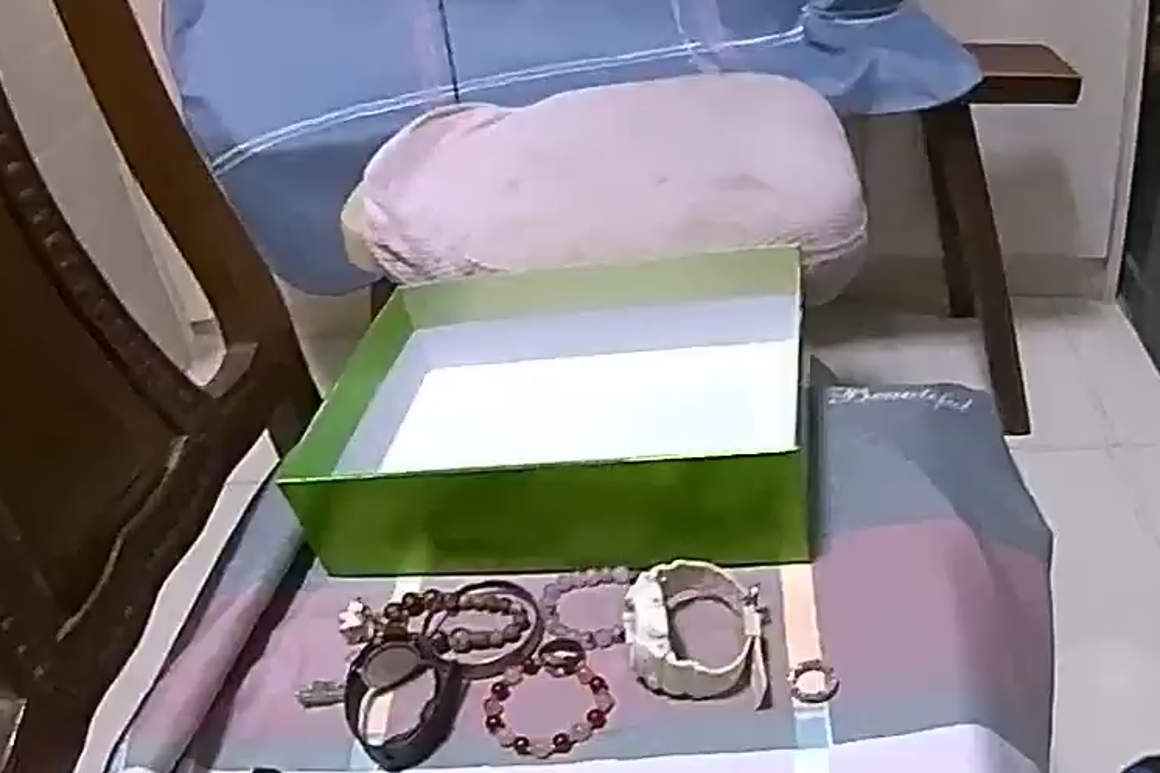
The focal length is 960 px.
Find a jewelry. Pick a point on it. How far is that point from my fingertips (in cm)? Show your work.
Where the fingertips would meet: pixel (724, 764), depth: about 12.9 cm
Jewelry: pixel (560, 658), depth: about 45.0 cm
Forward = object depth - fingertip depth = 45.0 - 12.9 = 32.1 cm
Right of the fingertips: about -7.6 cm
Down from the fingertips: about 3.9 cm
Straight-line distance = sqrt(forward^2 + right^2 + down^2) = sqrt(32.1^2 + (-7.6)^2 + 3.9^2) = 33.2 cm
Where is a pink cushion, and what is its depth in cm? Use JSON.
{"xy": [708, 160], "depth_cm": 69.5}
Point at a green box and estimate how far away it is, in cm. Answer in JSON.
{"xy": [552, 420], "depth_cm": 59.4}
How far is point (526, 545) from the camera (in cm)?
48.4
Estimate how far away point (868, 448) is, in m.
0.531
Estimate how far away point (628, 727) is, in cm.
42.0
